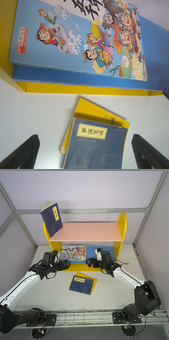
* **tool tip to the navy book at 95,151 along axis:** 105 millimetres.
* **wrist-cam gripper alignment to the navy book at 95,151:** Right by 31 millimetres, down by 198 millimetres.
